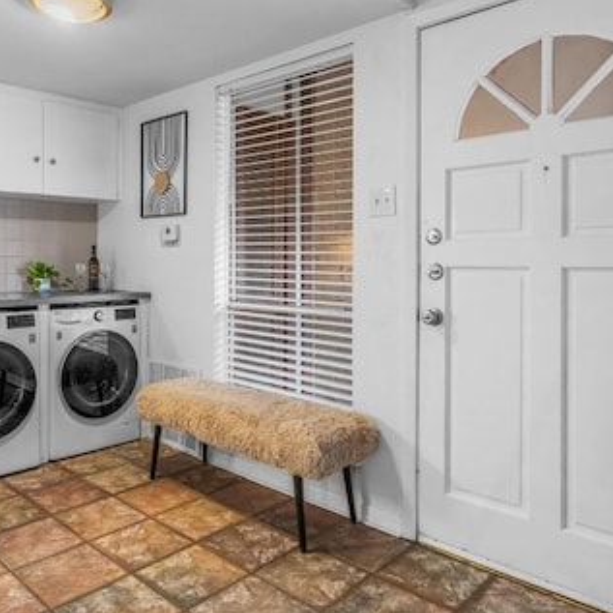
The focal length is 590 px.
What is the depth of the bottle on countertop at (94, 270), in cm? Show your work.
Opposite edges: (93, 244), (94, 291)
Real span ≈ 32.5 cm
Span in pixels = √((94 − 93)² + (291 − 244)²) = 47 px
Distance = focal length × real span / span in pixels = 590 × 32.5 / 47 = 408.0 cm
